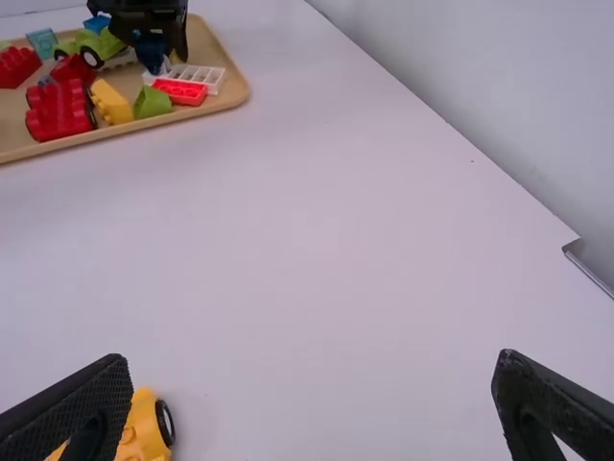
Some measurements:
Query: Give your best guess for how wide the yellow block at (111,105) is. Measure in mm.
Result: 30 millimeters
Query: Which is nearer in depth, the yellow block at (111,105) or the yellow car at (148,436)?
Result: the yellow car
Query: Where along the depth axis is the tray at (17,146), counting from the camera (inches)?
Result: 15.6 inches
